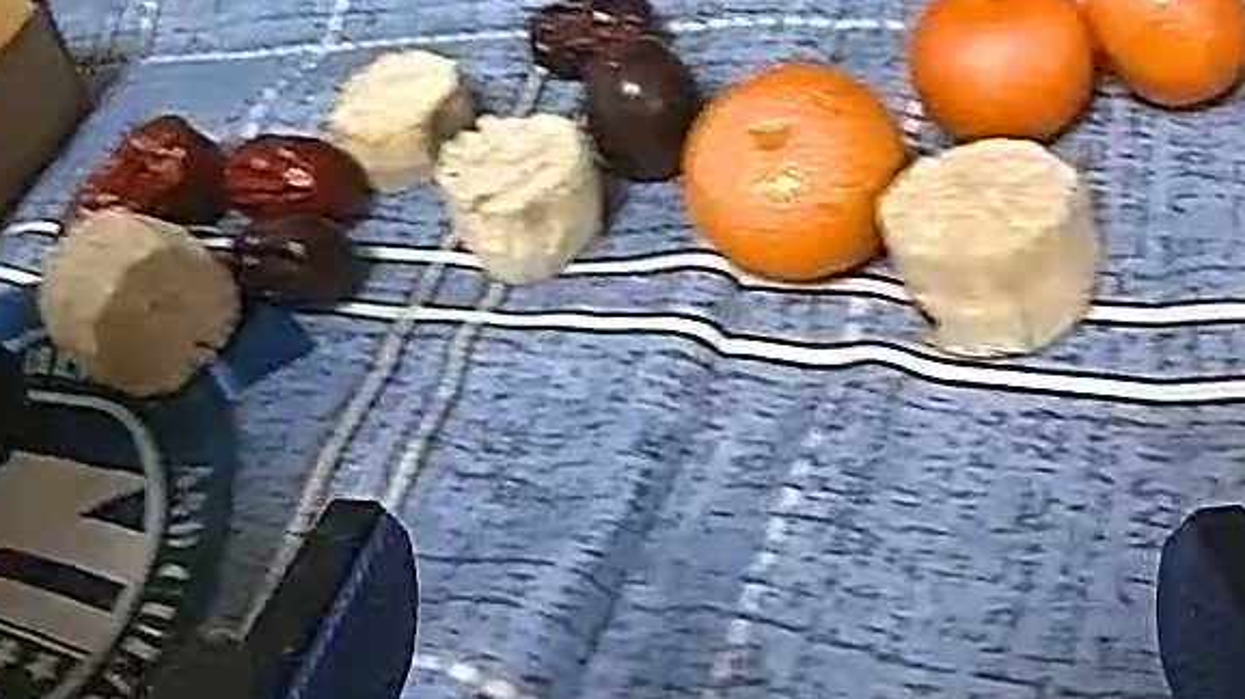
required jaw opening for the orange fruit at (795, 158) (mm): 33
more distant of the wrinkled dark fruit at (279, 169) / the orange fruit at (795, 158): wrinkled dark fruit
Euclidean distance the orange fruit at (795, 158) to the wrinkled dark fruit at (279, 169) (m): 0.11
